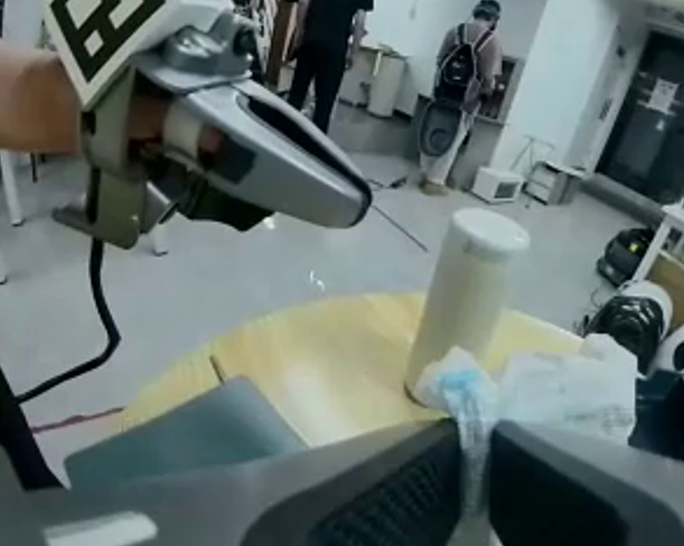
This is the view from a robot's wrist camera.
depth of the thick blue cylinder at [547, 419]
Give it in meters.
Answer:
I can't answer that: there isn't a thick blue cylinder in the photo.
